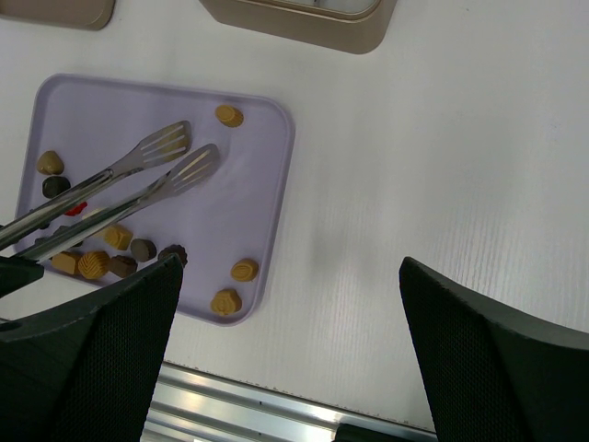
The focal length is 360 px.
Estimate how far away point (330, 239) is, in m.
0.329
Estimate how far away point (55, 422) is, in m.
0.074
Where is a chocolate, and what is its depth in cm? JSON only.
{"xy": [144, 250], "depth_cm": 35.7}
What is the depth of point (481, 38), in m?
0.300
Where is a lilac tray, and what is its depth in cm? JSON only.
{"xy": [90, 120], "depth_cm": 39.7}
